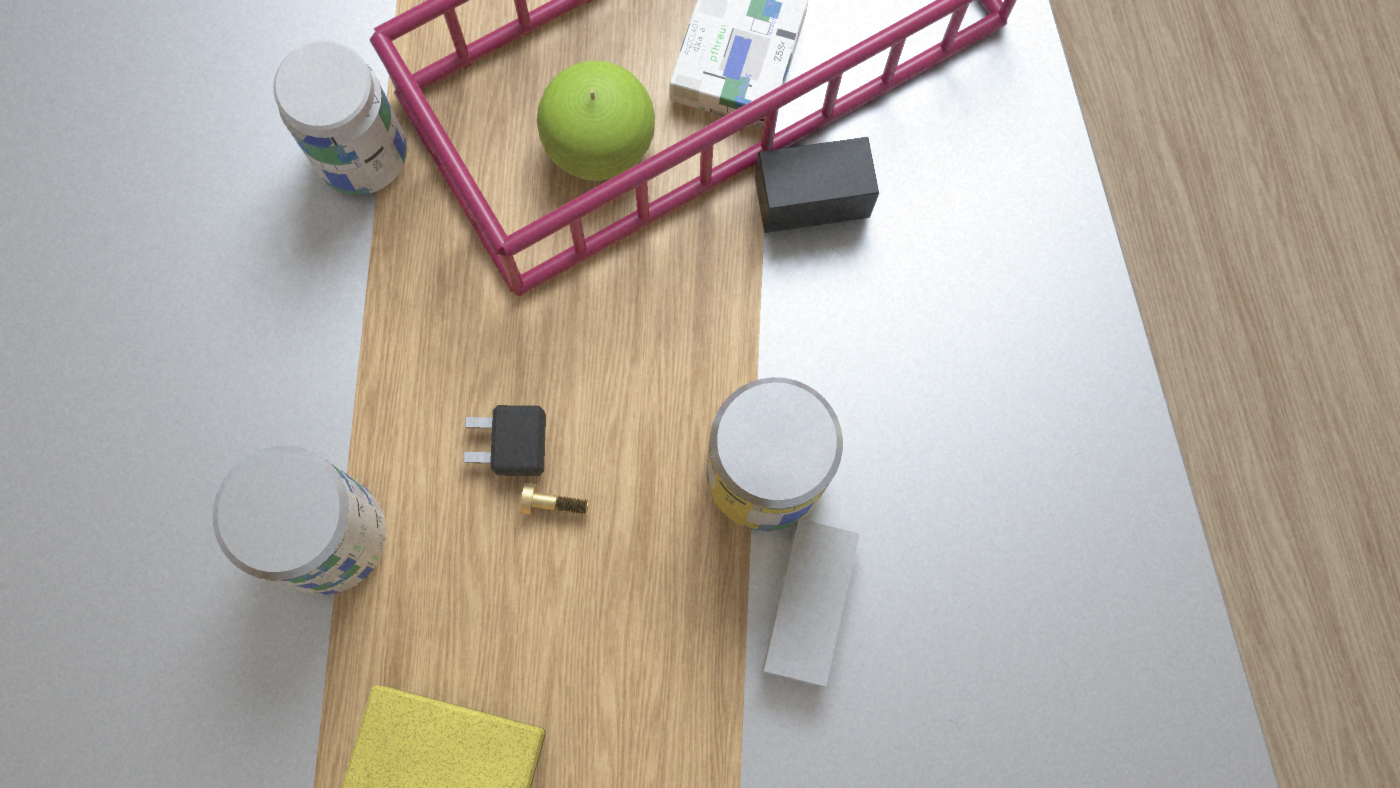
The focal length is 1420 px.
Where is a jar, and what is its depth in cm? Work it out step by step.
Location: (340, 117)
Edges: (299, 144), (382, 89)
Span in the image = sqrt((382 - 299)**2 + (144 - 89)**2) = 100 px
Actual span ~ 5.9 cm
Depth = focal length * actual span / span in the image = 1420 * 5.9 / 100 = 83.8 cm
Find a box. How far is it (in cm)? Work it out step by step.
Location: (816, 184)
Edges: (757, 193), (875, 175)
Span in the image = sqrt((875 - 757)**2 + (193 - 175)**2) = 119 px
Actual span ~ 7.5 cm
Depth = focal length * actual span / span in the image = 1420 * 7.5 / 119 = 89.5 cm
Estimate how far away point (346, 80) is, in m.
0.829
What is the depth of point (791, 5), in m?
0.930
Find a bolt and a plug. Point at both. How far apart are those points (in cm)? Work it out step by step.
Bolt: pixel (549, 501), depth ~ 87.1 cm
Plug: pixel (512, 440), depth ~ 87.2 cm
Difference across the image ~ 4.4 cm
Depth difference = 87.2 - 87.1 = 0.1 cm
Straight-line distance = sqrt(difference across the image**2 + depth difference**2) = sqrt(4.4**2 + 0.1**2) = 4.4 cm
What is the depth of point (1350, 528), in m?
1.840
